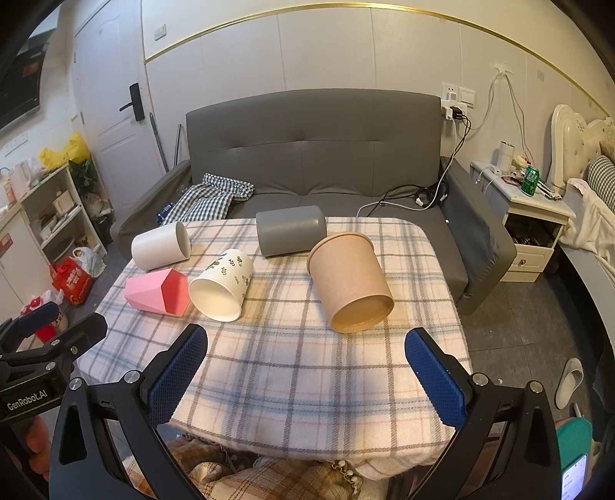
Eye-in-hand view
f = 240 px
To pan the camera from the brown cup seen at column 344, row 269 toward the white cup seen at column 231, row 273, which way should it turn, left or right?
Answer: Left.
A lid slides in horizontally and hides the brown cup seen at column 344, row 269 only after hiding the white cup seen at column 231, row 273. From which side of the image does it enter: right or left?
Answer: Left.
